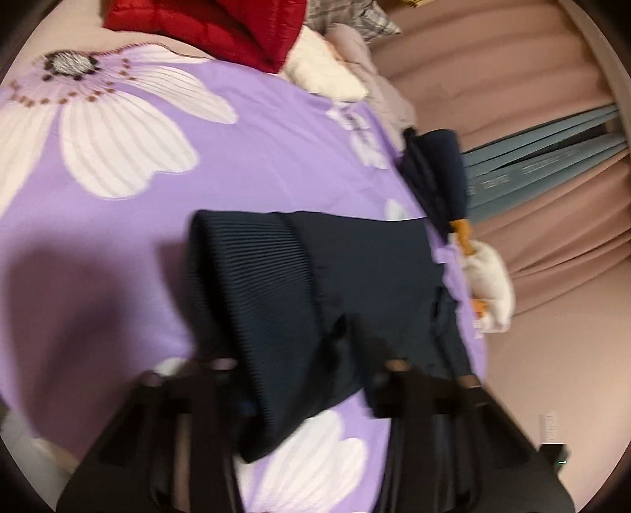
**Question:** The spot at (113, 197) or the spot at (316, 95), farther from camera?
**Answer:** spot at (316, 95)

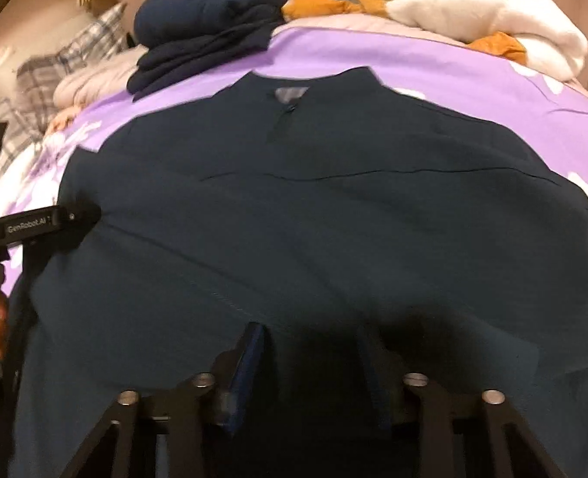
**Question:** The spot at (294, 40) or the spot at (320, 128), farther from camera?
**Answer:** spot at (294, 40)

